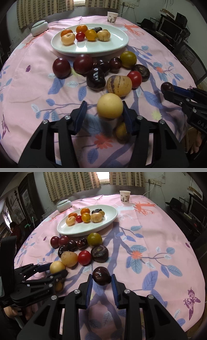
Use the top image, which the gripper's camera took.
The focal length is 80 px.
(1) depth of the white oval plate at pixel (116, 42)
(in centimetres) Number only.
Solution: 24.1
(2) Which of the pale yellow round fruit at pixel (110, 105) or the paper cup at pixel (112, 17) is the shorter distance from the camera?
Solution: pale yellow round fruit
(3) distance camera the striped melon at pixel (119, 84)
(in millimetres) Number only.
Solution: 112
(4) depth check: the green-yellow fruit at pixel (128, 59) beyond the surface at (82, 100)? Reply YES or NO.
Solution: YES.
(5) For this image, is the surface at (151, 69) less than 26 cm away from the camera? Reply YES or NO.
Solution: YES.
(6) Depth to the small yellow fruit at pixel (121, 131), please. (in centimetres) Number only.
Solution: 8.9
